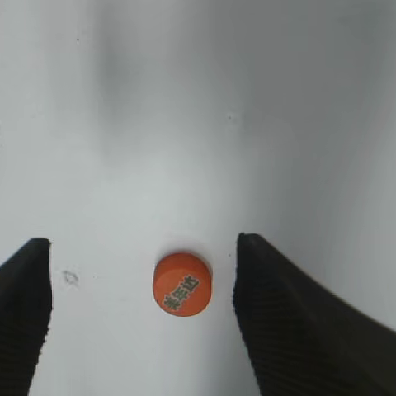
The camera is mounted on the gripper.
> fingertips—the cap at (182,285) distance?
That's about 82 millimetres.
